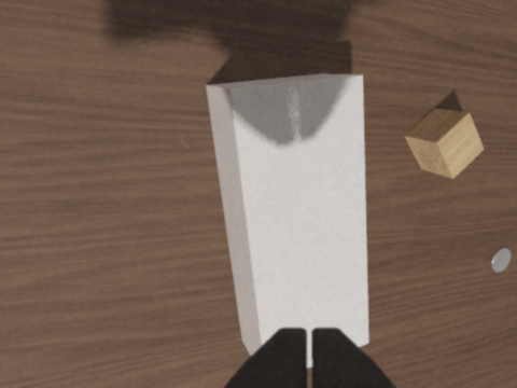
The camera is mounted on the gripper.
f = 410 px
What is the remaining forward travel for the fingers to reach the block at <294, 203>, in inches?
3.3 in

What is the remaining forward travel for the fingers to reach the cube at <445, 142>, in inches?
5.3 in

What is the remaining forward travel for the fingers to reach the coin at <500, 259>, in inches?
8.0 in

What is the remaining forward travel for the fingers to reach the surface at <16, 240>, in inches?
2.8 in

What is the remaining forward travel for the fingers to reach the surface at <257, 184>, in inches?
3.0 in

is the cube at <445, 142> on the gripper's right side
yes

